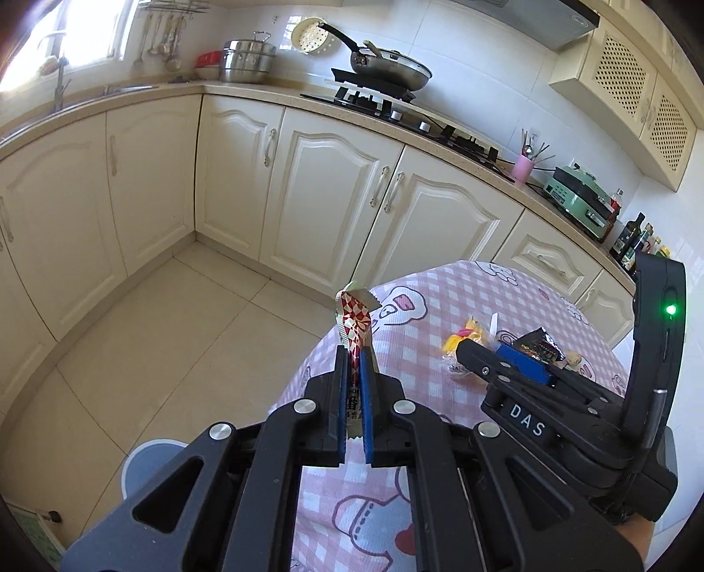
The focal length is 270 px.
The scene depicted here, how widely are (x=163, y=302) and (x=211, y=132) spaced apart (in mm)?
707

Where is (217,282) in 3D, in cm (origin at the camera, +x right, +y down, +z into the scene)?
(-58.8, -1.7, 109.3)

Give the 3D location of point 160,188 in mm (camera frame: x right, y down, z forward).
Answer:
(-752, -383, 828)

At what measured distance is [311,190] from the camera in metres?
0.88

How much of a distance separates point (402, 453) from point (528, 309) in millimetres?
339

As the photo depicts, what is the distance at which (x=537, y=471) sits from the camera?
4.3cm

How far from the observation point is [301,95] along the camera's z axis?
2.458 ft

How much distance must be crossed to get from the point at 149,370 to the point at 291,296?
67.8cm

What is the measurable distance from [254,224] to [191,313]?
443 mm

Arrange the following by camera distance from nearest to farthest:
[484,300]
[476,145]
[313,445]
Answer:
1. [313,445]
2. [484,300]
3. [476,145]

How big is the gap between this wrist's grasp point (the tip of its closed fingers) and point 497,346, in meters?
0.13

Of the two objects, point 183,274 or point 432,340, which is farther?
point 183,274

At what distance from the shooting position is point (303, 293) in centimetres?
117.8

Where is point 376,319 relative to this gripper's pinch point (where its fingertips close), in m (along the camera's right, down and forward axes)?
(0.022, -0.006, 0.104)

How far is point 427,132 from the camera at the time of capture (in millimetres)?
745

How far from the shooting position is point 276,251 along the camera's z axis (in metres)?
1.08

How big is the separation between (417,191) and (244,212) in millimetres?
681

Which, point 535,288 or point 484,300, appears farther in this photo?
point 535,288

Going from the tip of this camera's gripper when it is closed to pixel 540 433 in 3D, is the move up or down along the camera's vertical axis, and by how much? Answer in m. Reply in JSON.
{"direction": "down", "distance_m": 0.024}

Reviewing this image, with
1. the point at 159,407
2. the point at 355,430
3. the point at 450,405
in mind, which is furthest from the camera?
the point at 159,407

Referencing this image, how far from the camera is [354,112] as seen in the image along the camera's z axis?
0.68 meters

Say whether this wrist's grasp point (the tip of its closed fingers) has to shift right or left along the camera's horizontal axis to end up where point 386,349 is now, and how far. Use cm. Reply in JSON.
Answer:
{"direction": "right", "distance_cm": 2.7}

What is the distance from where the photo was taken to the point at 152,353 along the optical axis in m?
0.75

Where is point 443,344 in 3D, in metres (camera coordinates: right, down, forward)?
(0.079, 0.050, 0.221)

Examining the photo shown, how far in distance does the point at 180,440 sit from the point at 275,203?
2.875ft

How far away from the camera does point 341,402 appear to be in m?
0.08

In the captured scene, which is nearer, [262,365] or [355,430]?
[355,430]
